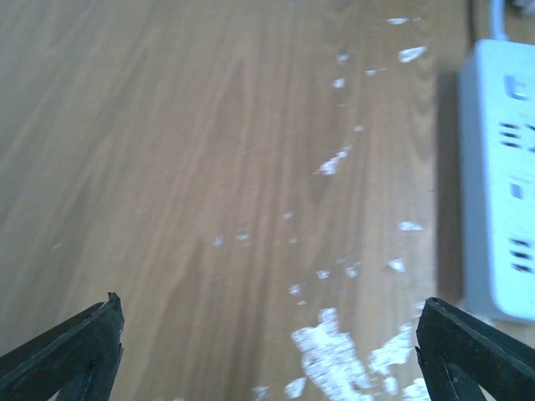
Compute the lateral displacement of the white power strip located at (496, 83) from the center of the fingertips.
From here, 139 mm to the right.
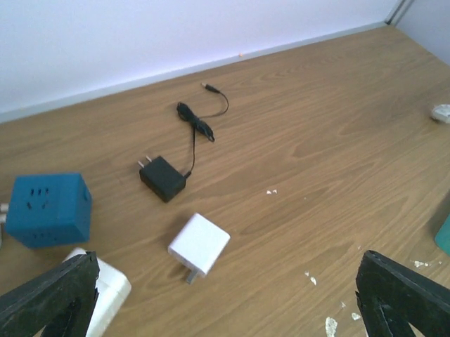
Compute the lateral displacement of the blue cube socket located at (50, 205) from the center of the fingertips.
From here, 165 mm to the left.
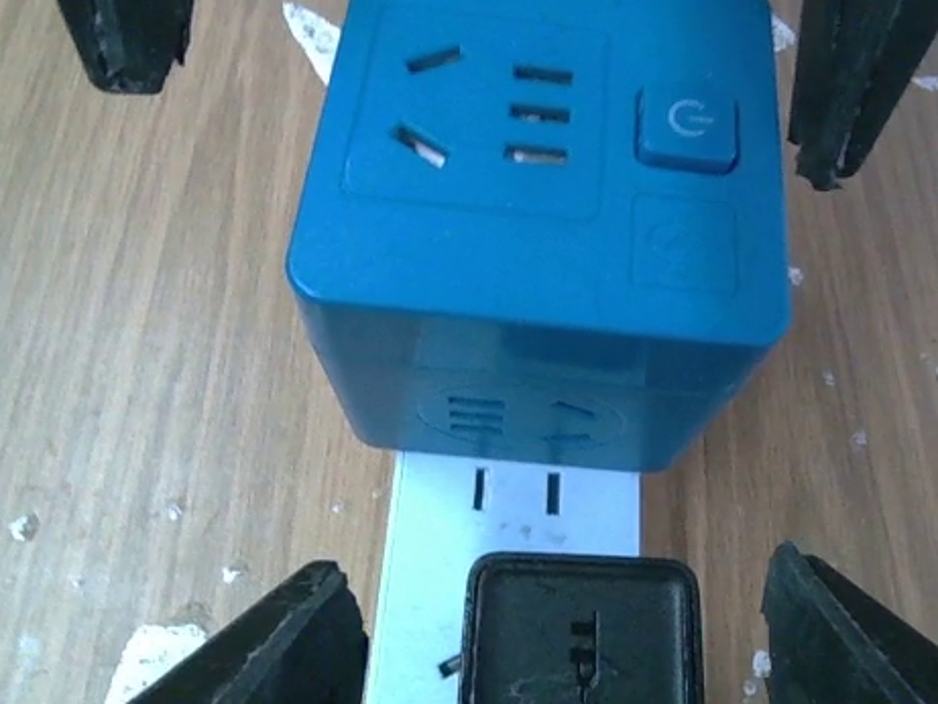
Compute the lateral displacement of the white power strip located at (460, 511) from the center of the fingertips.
From here, 18 mm to the left.
